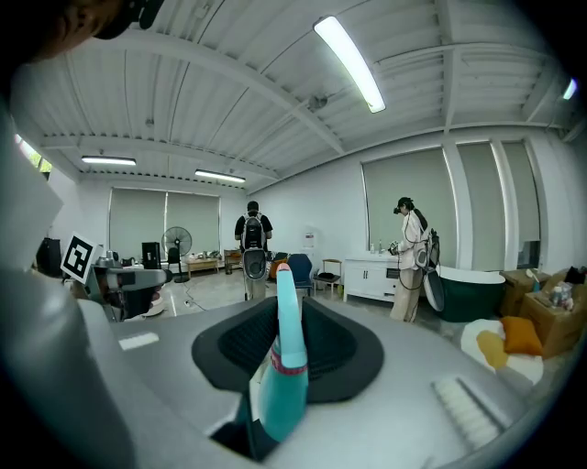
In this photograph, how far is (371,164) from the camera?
2.238 metres

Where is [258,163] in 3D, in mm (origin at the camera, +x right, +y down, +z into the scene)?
(-762, -1535, 2970)

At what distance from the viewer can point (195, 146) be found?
1998 mm

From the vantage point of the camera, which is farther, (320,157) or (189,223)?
(189,223)

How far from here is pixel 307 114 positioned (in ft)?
4.936

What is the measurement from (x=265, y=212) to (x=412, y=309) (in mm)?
3984

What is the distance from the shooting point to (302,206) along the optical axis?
3.252m

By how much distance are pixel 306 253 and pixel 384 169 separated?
2.207 metres

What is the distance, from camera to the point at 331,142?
200.7cm

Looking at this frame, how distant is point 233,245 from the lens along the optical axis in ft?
14.650

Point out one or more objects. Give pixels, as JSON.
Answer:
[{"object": "spray bottle", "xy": [282, 371]}]

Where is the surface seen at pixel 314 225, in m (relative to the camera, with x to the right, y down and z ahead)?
(0.500, -0.097, 3.023)

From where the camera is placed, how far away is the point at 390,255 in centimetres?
180.8

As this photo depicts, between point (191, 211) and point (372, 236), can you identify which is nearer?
point (372, 236)

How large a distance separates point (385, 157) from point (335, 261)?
2077 millimetres

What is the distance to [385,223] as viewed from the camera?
82.74 inches

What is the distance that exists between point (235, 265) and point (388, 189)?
13.908ft

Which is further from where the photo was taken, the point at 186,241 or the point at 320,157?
the point at 186,241
